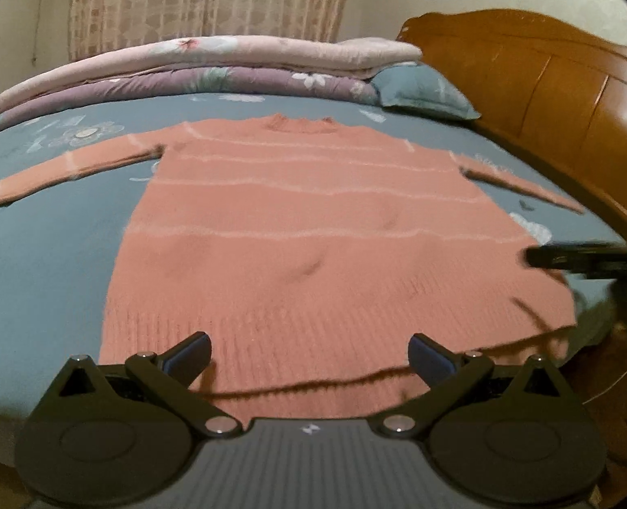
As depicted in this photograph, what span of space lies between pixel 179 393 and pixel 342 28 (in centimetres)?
284.2

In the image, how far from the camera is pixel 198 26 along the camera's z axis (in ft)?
5.662

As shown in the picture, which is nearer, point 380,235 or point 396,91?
point 380,235

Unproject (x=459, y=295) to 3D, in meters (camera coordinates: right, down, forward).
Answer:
(0.116, 0.032, 0.220)

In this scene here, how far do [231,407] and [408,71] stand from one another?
3.876 ft

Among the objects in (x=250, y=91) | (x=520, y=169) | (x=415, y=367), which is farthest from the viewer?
(x=250, y=91)

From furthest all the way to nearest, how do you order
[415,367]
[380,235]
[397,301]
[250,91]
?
[250,91] > [380,235] > [397,301] > [415,367]

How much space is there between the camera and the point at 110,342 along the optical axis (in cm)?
14.1

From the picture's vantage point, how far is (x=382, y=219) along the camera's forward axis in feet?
0.950

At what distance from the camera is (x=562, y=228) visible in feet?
1.367

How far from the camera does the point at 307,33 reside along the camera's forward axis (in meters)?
2.004

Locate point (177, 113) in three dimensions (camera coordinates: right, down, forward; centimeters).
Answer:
(-30.8, -32.5, 59.1)

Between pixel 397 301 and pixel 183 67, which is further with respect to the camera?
pixel 183 67

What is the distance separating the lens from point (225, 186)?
29.1cm

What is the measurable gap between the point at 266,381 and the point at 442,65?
60.69 inches

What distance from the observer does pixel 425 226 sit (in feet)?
0.965

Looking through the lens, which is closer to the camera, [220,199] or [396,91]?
[220,199]

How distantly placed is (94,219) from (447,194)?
41.7 cm

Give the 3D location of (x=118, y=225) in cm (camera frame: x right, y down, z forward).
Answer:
(-17.5, -2.7, 23.1)

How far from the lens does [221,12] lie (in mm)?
1712

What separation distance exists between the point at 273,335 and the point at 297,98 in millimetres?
922

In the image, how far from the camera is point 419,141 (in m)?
0.659

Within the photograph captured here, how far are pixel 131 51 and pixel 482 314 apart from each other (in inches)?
45.94
